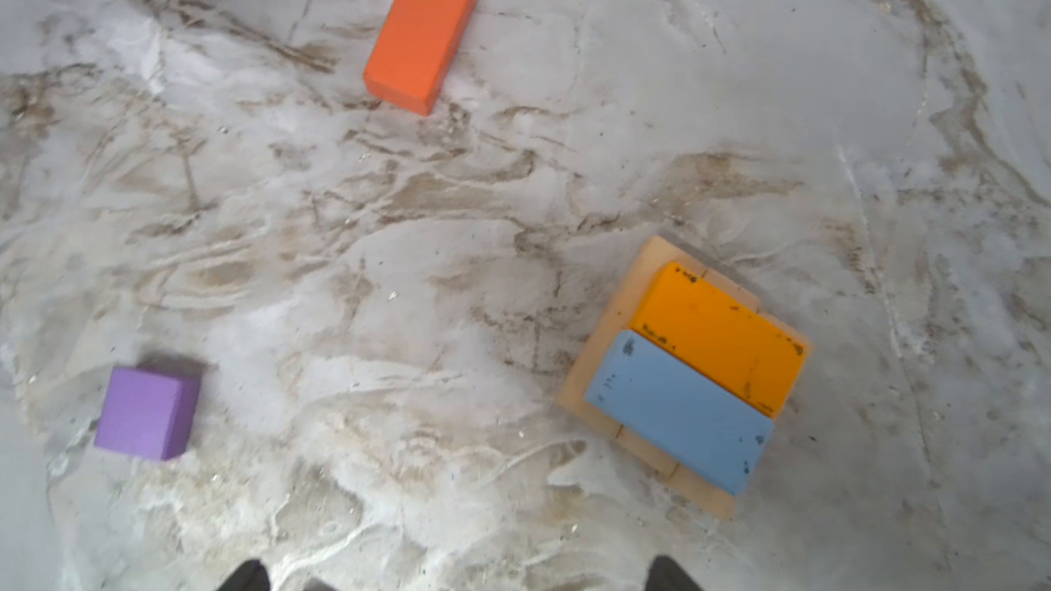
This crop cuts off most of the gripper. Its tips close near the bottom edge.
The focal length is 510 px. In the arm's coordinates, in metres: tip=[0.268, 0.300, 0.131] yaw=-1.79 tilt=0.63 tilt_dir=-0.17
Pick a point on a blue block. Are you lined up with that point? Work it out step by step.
Blue block: at (679, 413)
Where the gripper would land if lowered vertically: (463, 475)
Error right in the image: about 0.078 m
Error up in the image: about 0.024 m
Image right, in the arm's axes = (cos(yaw), sin(yaw)) = (cos(-1.79), sin(-1.79)) = (-0.217, -0.976)
Image up, in the arm's axes = (-sin(yaw), cos(yaw)) = (0.976, -0.217)
Move = error right * image right + error up * image up = 0.078 * (-0.217, -0.976) + 0.024 * (0.976, -0.217) = (0.006, -0.081) m
Target = tip + move = (0.268, 0.300) + (0.006, -0.081) = (0.274, 0.219) m
Distance to move = sqrt(0.006^2 + (-0.081)^2) = 0.081 m
Lined up (within 0.02 m)? 0.081 >= 0.02, so no
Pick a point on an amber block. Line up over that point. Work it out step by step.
Amber block: at (718, 334)
Where the gripper would land if lowered vertically: (463, 475)
Error right in the image: about 0.094 m
Error up in the image: about 0.051 m
Image right, in the arm's axes = (cos(yaw), sin(yaw)) = (cos(-1.79), sin(-1.79)) = (-0.217, -0.976)
Image up, in the arm's axes = (-sin(yaw), cos(yaw)) = (0.976, -0.217)
Move = error right * image right + error up * image up = 0.094 * (-0.217, -0.976) + 0.051 * (0.976, -0.217) = (0.029, -0.103) m
Target = tip + move = (0.268, 0.300) + (0.029, -0.103) = (0.297, 0.197) m
Distance to move = sqrt(0.029^2 + (-0.103)^2) = 0.107 m
Already lined up (within 0.02 m)? 0.107 >= 0.02, so no
